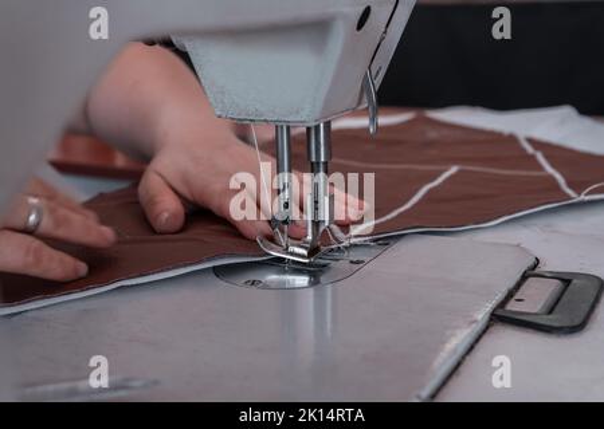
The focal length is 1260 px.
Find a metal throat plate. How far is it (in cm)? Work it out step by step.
Location: (302, 271)
Edge pixels: (219, 278), (395, 240)
Apparent span = sqrt((395 - 219)^2 + (278 - 240)^2) = 180 px
Actual span ≈ 7.5 cm
Distance = focal length * actual span / apparent span = 1260 * 7.5 / 180 = 52.5 cm
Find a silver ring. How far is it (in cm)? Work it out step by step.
Location: (34, 215)
Edge pixels: (31, 232), (35, 197)
Apparent span = sqrt((35 - 31)^2 + (232 - 197)^2) = 35 px
Actual span ≈ 1.4 cm
Distance = focal length * actual span / apparent span = 1260 * 1.4 / 35 = 50.4 cm
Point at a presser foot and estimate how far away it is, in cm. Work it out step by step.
Location: (291, 250)
Edge pixels: (258, 244), (320, 255)
Apparent span = sqrt((320 - 258)^2 + (255 - 244)^2) = 63 px
Actual span ≈ 2.6 cm
Distance = focal length * actual span / apparent span = 1260 * 2.6 / 63 = 52.0 cm
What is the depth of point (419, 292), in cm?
49.9
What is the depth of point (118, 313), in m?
0.492
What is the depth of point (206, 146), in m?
0.625
